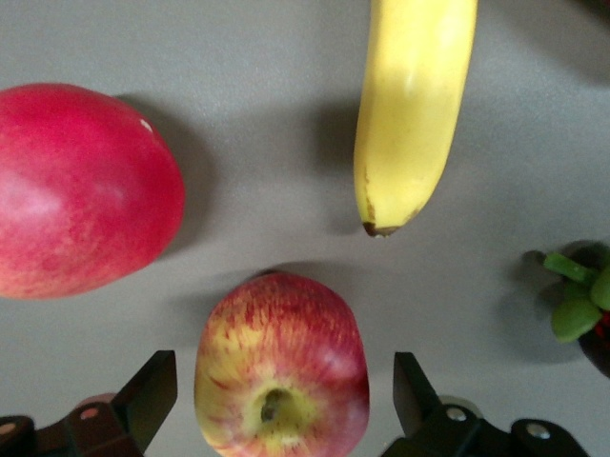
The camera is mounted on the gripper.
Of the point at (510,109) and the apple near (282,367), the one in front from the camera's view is the apple near (282,367).
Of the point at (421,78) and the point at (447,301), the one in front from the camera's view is the point at (421,78).
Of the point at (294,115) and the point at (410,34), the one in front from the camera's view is the point at (410,34).
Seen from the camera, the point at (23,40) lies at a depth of 15.5cm.
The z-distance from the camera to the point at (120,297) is 18.5cm.
